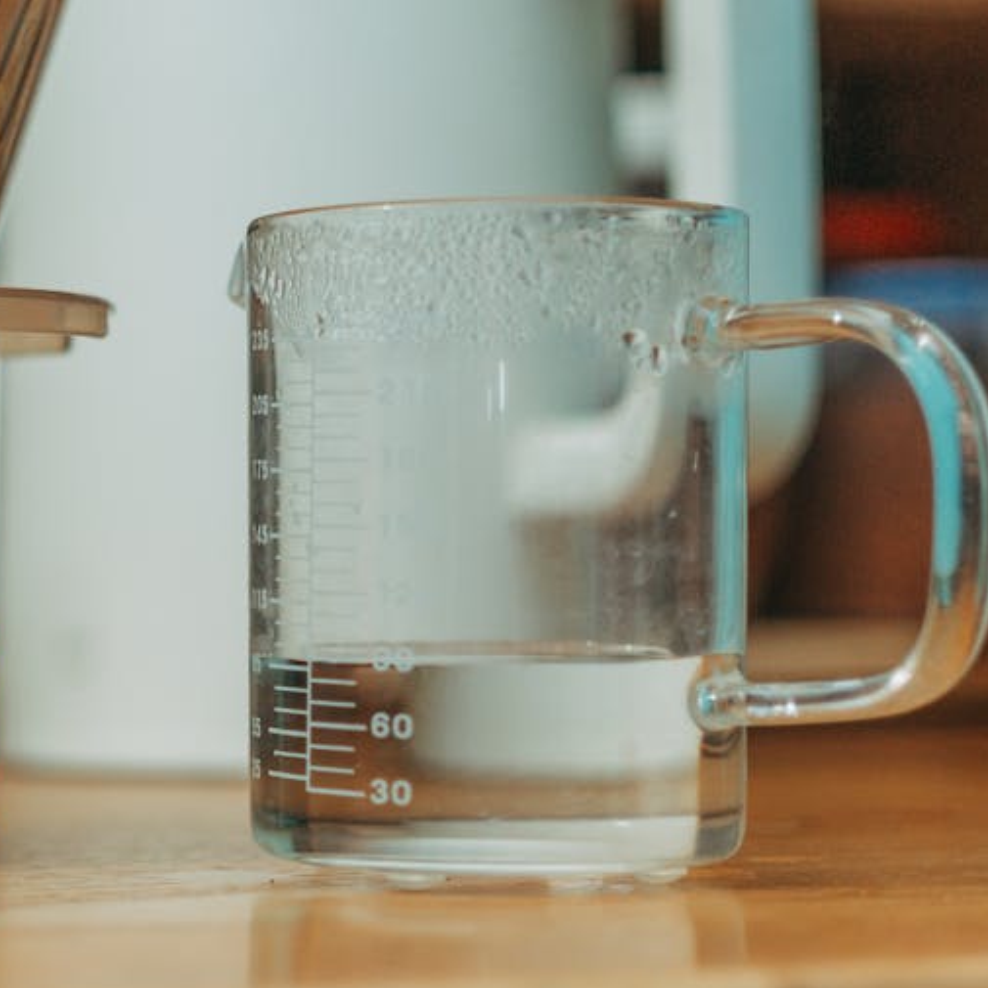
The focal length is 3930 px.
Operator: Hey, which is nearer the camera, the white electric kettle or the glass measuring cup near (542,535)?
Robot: glass measuring cup
